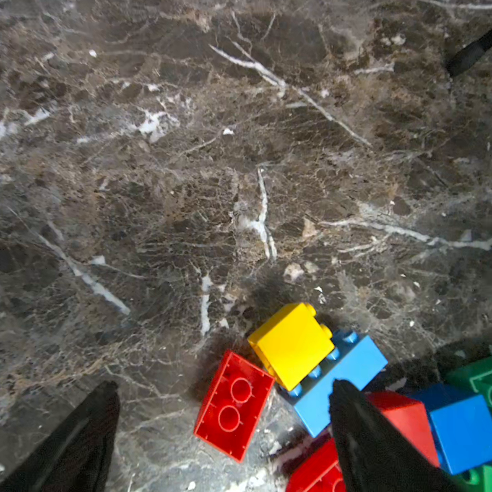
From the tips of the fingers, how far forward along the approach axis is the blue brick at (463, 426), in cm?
4.0 centimeters
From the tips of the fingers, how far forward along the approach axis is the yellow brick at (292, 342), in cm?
6.3 centimeters
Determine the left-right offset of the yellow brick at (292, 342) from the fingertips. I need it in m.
right: 0.044 meters
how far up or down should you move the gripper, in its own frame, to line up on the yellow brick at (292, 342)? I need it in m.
down: 0.045 meters
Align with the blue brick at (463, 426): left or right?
right
